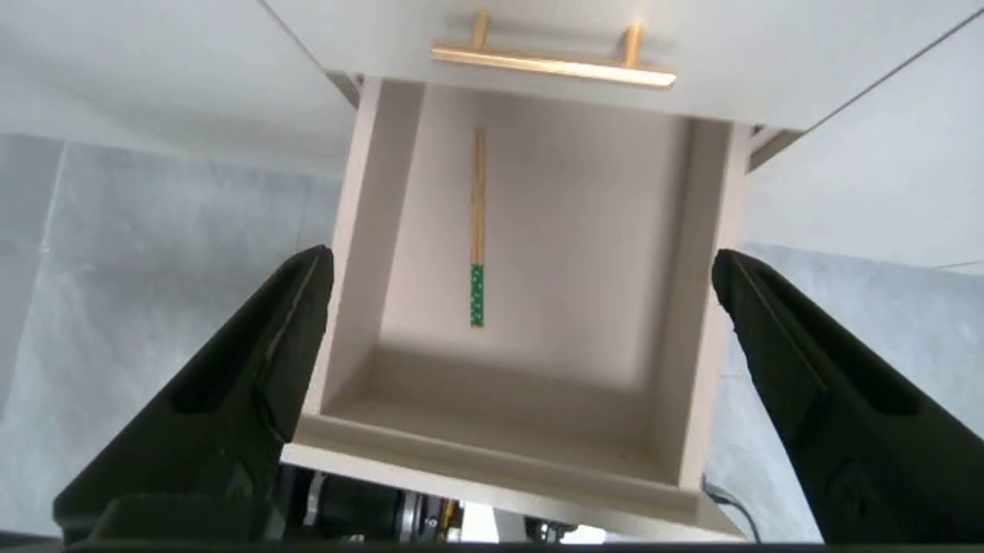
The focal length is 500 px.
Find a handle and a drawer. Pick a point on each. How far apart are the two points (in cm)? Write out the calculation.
Handle: at (623, 69), depth ≈ 27.2 cm
Drawer: at (774, 60), depth ≈ 24.8 cm
Gap in the image plane ≈ 7.0 cm
Depth gap = 27.2 − 24.8 = 2.4 cm
Total distance = √(gap in the image plane² + depth gap²) = √(7.0² + 2.4²) = 7.4 cm
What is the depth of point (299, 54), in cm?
33.0
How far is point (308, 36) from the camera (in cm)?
30.4
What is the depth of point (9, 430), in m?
1.063
